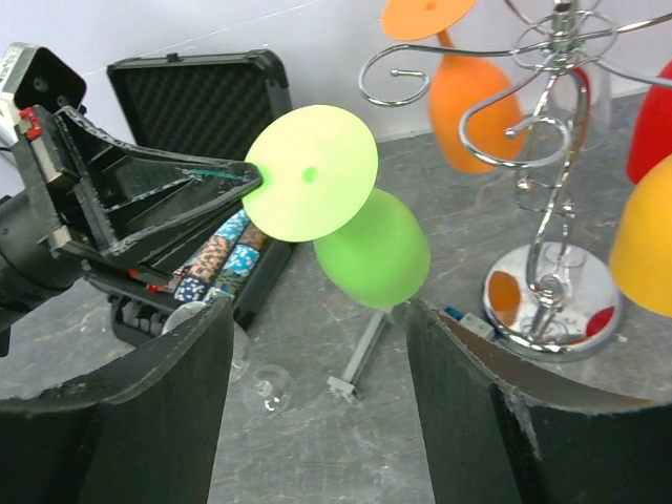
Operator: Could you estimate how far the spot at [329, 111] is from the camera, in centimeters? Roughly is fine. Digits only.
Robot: 24
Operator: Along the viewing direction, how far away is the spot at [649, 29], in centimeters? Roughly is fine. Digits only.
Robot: 61
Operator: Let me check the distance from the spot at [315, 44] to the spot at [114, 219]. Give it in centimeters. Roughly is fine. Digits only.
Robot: 54
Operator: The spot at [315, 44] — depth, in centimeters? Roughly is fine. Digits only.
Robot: 68
